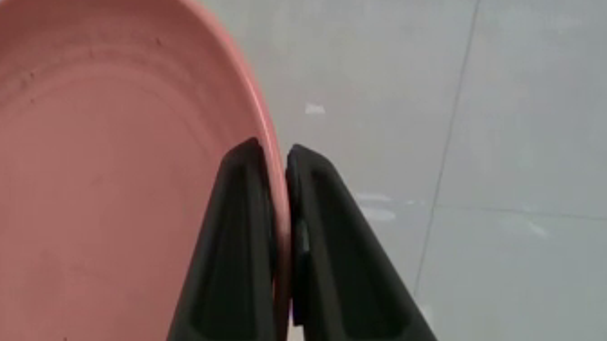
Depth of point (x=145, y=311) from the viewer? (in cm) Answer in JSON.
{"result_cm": 13.6}
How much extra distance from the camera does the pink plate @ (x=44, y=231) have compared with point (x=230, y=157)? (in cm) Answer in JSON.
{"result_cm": 4.2}
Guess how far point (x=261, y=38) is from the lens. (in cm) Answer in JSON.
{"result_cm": 67.4}
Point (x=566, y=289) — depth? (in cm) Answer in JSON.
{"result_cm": 85.7}
